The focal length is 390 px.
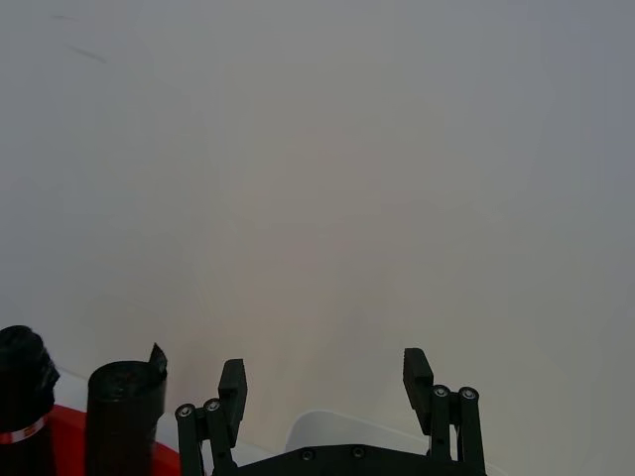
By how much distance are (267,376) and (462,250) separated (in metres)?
0.223

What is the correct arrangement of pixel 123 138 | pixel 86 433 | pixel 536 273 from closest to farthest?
pixel 86 433 < pixel 536 273 < pixel 123 138

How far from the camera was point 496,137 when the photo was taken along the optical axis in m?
0.269

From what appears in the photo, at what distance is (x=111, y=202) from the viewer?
0.365m

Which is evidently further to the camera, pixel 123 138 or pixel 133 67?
pixel 123 138

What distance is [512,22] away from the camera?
246 mm

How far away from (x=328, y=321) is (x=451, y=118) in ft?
0.639

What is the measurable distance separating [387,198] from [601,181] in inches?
5.65

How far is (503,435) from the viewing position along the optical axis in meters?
0.343

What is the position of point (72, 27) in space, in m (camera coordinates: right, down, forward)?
(-0.200, -0.175, 0.321)

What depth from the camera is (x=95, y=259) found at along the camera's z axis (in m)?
0.392

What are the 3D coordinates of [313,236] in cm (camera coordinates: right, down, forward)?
(-0.1, -0.2, 32.7)

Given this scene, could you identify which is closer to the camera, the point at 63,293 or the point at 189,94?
the point at 189,94

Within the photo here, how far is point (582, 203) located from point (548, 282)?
62 millimetres

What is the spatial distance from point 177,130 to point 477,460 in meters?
0.311

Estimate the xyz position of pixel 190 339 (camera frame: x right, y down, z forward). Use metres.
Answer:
(-0.127, 0.103, 0.396)

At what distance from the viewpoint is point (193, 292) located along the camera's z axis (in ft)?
1.231

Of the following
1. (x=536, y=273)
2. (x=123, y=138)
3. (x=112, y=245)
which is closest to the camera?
(x=536, y=273)

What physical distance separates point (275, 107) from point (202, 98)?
0.202 ft

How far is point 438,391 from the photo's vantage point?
0.452 feet

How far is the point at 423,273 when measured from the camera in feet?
1.026

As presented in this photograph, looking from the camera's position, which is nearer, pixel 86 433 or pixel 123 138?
pixel 86 433

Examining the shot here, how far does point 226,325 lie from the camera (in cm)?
37.9
